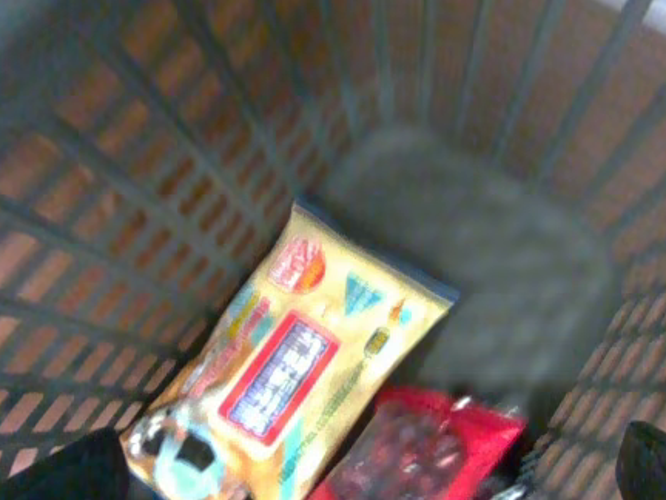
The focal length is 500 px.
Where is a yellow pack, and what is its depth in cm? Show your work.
Position in the image: (232, 442)
Opposite edges: (215, 328), (349, 427)
Span in the image = √((349 - 215)² + (427 - 328)²) = 167 px
True span ≈ 11.3 cm
Depth = focal length × true span / span in the image = 500 × 11.3 / 167 = 33.8 cm
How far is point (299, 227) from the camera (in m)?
0.359
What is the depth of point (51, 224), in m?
0.204
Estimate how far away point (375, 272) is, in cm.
35.2
